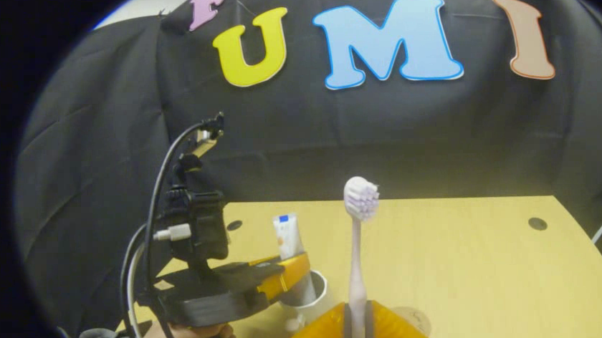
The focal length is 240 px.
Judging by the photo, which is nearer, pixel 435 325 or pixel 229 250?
pixel 435 325

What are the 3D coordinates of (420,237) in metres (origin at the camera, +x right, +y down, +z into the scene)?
(0.244, 0.157, 0.408)

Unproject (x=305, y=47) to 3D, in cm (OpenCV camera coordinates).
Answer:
(-1.2, -38.3, 55.9)

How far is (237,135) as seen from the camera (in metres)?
0.793

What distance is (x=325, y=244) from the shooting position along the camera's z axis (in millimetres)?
472

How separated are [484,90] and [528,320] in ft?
1.742

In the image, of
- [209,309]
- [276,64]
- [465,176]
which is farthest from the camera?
[276,64]

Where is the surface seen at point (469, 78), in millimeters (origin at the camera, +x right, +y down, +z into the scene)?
(350, -258, 382)

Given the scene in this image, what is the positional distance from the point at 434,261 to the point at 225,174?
0.817 meters

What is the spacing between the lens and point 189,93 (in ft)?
2.691

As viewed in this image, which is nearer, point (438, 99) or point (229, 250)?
point (438, 99)

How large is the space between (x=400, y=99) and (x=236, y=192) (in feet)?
2.393

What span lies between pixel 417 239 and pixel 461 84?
41.5 centimetres

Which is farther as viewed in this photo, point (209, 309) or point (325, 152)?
point (325, 152)

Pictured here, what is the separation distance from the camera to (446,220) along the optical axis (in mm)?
435

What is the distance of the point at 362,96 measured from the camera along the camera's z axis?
1.788ft

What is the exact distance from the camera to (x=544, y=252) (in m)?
0.221

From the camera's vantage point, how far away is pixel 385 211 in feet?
1.776

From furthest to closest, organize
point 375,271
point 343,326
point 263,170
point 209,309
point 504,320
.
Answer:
point 263,170 → point 375,271 → point 504,320 → point 209,309 → point 343,326

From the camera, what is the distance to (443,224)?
425 mm

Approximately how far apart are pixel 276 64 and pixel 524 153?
72.5 centimetres

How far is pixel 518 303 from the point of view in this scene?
16.6cm

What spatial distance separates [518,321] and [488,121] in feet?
1.586
